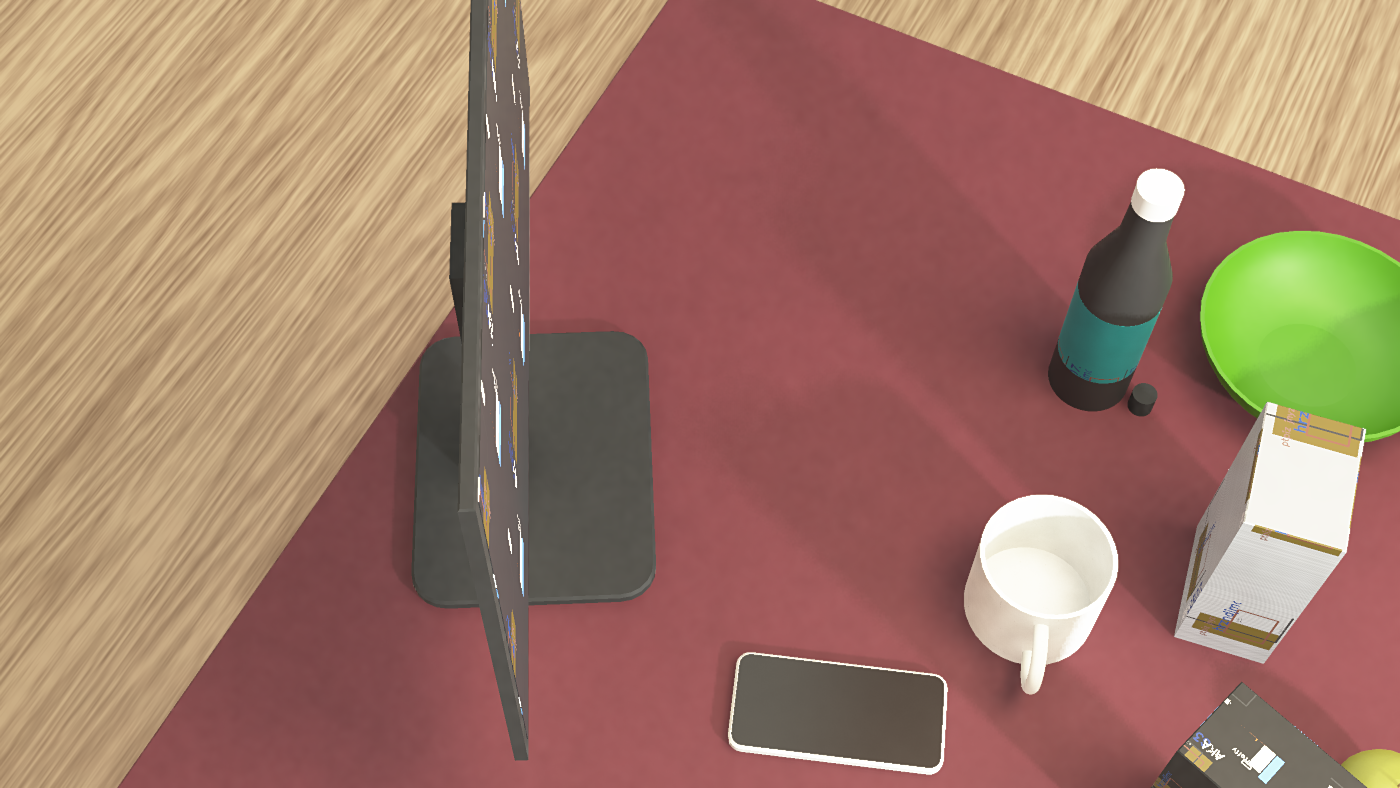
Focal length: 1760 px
A straight line from the bowl located at (1308, 328) to point (643, 504) would be 0.5 metres long.
The distance between the lens and the phone located at (838, 713) is 1.2 metres.
The camera's distance to the cap located at (1142, 399) comes out to 1.3 metres.
The depth of point (754, 741) is 1.2 metres.
The camera depth at the bowl located at (1308, 328) is 1.3 metres.
